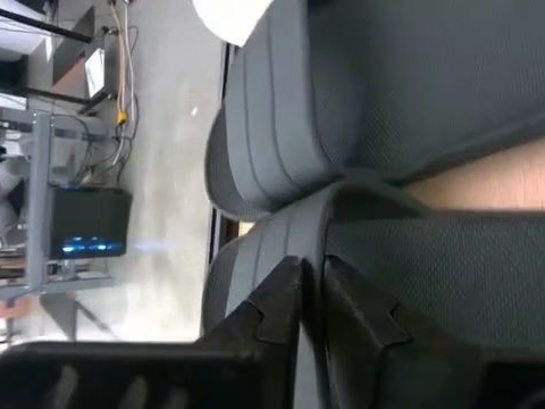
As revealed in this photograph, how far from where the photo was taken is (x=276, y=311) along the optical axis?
2.71 inches

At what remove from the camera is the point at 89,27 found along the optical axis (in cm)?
269.4

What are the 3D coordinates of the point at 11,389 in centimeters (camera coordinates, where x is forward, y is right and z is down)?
(3.5, -2.5, 1.8)

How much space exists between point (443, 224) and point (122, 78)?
8.508ft

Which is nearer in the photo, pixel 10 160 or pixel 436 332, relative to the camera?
pixel 436 332

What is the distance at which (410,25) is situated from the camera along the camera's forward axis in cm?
14.2

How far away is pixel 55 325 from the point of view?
308.5 centimetres

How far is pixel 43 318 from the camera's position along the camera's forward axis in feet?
10.88

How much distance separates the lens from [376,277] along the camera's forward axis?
12.4 centimetres

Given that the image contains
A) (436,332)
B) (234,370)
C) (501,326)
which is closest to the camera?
(234,370)

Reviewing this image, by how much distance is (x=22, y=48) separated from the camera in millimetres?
3413

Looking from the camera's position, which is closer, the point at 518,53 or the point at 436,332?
the point at 436,332

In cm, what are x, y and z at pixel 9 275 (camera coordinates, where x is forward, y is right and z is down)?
(212.3, -151.9, 41.1)

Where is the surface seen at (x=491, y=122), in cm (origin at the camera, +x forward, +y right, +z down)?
(12.3, 7.4, -2.8)

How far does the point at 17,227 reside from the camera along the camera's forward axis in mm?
2210

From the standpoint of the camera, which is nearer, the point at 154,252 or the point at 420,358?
the point at 420,358

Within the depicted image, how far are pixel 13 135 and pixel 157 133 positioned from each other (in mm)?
874

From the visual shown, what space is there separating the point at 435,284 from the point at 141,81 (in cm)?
238.3

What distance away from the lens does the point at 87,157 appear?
7.642 feet

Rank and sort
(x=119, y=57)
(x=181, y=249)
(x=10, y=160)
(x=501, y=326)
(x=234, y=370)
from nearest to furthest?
1. (x=234, y=370)
2. (x=501, y=326)
3. (x=181, y=249)
4. (x=10, y=160)
5. (x=119, y=57)

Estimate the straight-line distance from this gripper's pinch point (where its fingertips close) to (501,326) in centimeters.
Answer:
6.2

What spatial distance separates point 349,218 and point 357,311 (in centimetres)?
6.5

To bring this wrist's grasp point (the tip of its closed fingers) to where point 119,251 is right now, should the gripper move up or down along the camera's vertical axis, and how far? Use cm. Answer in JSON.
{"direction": "down", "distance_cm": 26.8}

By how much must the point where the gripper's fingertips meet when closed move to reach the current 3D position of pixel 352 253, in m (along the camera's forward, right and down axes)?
(0.019, 0.016, -0.003)

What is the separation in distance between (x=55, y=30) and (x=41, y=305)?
2358 mm

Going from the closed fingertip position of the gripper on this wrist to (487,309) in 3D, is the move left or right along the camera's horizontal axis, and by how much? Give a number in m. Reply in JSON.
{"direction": "right", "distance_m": 0.056}

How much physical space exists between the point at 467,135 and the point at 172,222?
1850 millimetres
